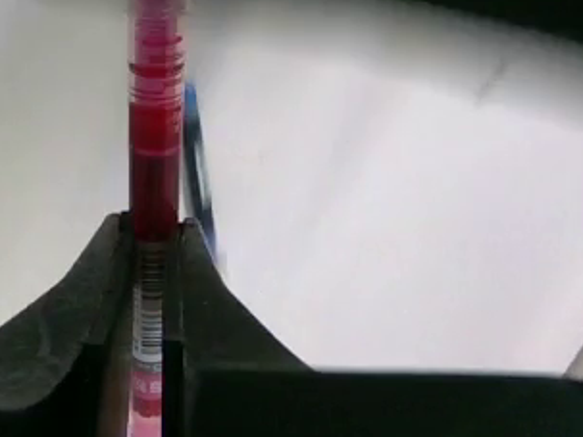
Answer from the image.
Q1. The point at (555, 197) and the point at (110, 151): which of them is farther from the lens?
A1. That's the point at (555, 197).

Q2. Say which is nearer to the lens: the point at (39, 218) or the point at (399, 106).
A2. The point at (39, 218), it seems.

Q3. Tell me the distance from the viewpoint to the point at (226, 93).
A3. About 0.335 m from the camera.

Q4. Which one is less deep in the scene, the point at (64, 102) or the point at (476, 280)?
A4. The point at (64, 102) is closest.

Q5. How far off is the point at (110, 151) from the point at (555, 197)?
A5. ~0.349 m

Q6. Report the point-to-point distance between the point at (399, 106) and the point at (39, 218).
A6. Straight line: 0.197 m.

